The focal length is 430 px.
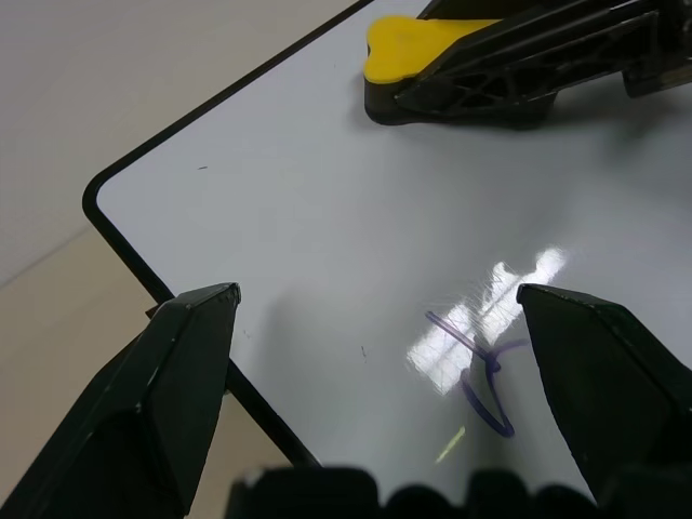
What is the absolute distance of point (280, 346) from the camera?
0.408 ft

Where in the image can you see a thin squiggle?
[492, 364]

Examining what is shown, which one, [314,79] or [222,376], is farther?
[314,79]

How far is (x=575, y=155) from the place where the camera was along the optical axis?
14.8 cm

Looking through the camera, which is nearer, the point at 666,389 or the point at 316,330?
the point at 666,389

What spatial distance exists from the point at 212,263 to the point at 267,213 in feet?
0.081

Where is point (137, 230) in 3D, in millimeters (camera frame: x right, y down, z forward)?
(-70, -11, 143)

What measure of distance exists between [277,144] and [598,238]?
0.114 metres

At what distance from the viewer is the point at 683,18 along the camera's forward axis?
4.28 inches

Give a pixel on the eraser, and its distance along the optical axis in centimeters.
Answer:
[416,49], 14.8 centimeters

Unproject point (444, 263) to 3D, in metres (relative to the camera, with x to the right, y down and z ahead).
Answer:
(0.031, 0.000, 0.135)

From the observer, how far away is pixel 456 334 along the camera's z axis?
125mm

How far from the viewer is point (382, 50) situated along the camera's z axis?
15.0 cm

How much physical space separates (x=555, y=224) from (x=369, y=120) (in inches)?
3.00

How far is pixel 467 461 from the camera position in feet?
0.365

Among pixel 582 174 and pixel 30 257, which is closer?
pixel 582 174

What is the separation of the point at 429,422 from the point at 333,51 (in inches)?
5.90

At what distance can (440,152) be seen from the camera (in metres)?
0.154

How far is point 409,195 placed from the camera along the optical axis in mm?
146
